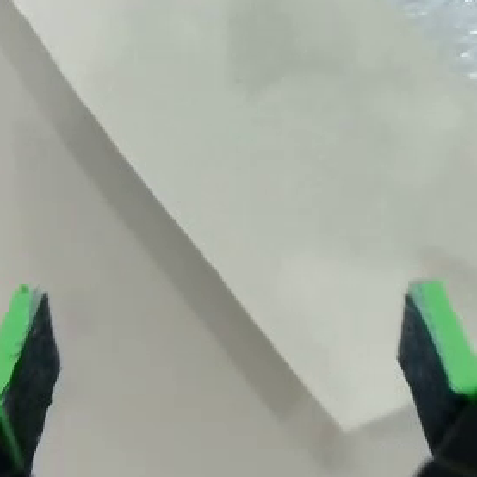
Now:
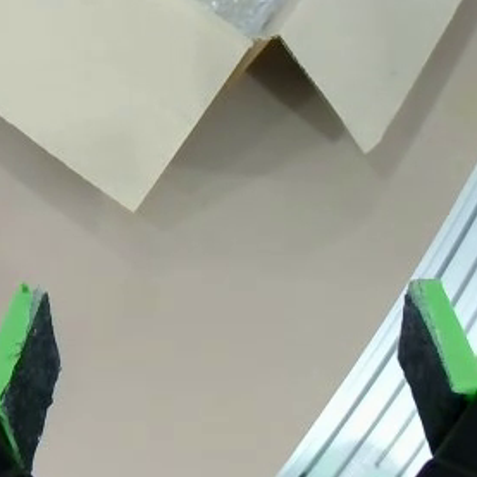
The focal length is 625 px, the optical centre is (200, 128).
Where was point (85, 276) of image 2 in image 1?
[245, 475]
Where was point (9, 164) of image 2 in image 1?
[188, 304]
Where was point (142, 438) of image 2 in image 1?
out of view
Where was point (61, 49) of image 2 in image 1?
[315, 204]
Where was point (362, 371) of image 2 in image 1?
out of view
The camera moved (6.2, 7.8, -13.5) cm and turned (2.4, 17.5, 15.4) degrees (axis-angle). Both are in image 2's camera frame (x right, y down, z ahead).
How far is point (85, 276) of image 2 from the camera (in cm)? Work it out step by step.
Match in image 1: (245, 475)
Lens distortion: too large to triangulate
Estimated depth: about 39.5 cm
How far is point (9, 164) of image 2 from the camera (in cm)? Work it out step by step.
Match in image 1: (188, 304)
Lens distortion: too large to triangulate
Estimated depth: about 40.0 cm
